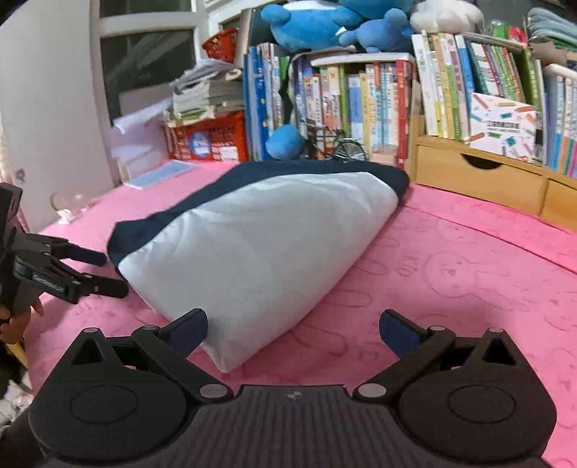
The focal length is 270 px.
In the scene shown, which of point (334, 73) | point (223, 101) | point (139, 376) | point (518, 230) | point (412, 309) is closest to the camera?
point (139, 376)

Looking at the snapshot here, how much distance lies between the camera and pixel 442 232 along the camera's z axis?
1.009 feet

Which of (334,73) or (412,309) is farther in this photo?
(334,73)

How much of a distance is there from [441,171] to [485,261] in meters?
0.208

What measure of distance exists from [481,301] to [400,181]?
0.720ft

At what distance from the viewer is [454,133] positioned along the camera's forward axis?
1.327 ft

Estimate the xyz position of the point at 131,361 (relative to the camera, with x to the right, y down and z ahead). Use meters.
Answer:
(-0.055, 0.038, 0.074)

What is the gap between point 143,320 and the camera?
22.1cm

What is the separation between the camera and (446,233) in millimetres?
305

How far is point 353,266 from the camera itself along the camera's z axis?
0.271 meters

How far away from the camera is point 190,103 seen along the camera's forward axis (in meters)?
0.571

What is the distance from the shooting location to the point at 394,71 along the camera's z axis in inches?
15.12

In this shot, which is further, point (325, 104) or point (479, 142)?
point (325, 104)

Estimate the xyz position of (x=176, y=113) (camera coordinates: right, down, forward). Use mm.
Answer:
(-329, -379, 635)

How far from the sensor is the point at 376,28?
35.6 centimetres

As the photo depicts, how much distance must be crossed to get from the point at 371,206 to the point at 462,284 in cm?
13.1

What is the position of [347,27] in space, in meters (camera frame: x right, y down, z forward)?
(0.105, -0.434, 0.388)

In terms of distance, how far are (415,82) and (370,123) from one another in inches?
4.94

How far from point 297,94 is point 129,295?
0.489 m

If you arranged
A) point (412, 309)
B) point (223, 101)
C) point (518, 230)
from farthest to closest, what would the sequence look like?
point (223, 101) > point (518, 230) > point (412, 309)

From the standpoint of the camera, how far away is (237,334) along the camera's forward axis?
16.5 centimetres

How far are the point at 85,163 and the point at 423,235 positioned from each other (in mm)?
827

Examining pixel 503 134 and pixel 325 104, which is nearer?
pixel 503 134
